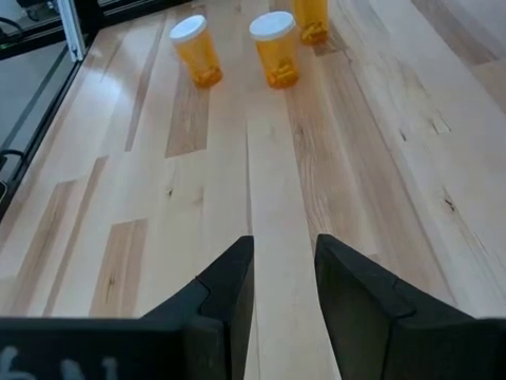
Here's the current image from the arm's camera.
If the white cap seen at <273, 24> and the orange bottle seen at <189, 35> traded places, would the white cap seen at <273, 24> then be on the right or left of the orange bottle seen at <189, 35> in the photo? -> left
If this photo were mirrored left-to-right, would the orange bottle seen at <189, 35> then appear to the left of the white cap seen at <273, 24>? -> no
